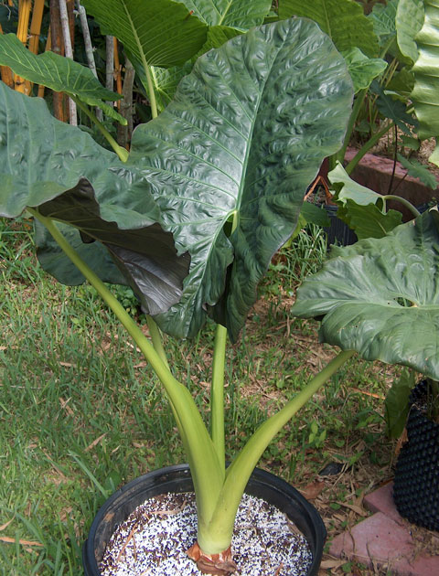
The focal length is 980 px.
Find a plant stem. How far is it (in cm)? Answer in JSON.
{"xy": [173, 388], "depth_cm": 125.5}
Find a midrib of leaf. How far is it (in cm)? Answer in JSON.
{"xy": [250, 137], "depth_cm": 134.5}
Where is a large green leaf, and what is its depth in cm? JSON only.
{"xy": [241, 159], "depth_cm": 135.1}
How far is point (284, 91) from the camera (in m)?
1.303
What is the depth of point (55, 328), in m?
1.959
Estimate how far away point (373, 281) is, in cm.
122.8
